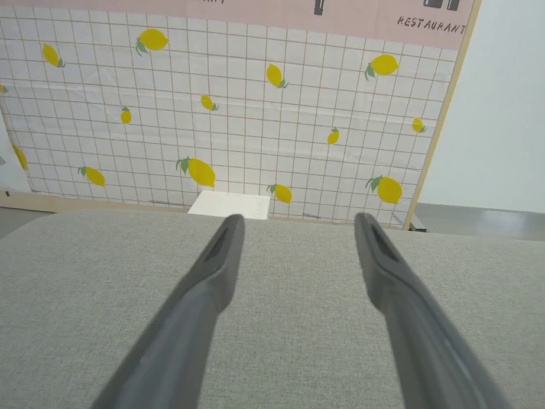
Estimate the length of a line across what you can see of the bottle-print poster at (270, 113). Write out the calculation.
Actual size ≈ 123.5 cm
Endpoints: (3, 113), (438, 113)
Size in the image = 438 − 3 = 435 px
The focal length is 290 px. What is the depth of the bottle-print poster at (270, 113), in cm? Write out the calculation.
Depth = focal length × actual size / size in the image = 290 × 123.5 / 435 = 82.3 cm
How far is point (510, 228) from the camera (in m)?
1.17
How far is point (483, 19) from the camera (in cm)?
81.8
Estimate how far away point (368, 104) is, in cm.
78.0
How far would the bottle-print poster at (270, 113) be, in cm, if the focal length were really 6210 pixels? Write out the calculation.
Depth = focal length × actual size / size in the image = 6210 × 123.5 / 435 = 1763.1 cm
